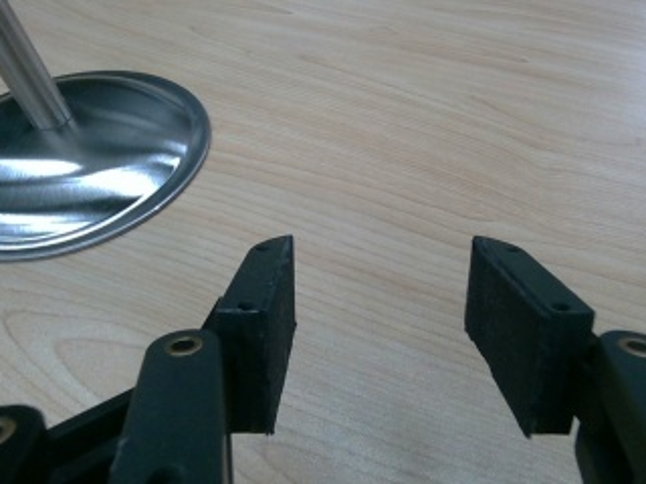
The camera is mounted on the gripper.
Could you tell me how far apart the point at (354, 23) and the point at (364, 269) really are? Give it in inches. 8.5
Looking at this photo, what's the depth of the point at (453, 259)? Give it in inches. 7.4
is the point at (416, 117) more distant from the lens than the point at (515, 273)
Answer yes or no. Yes
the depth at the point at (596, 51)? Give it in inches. 11.4
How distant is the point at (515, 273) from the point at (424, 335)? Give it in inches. 3.5
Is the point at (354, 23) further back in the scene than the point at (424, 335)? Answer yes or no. Yes
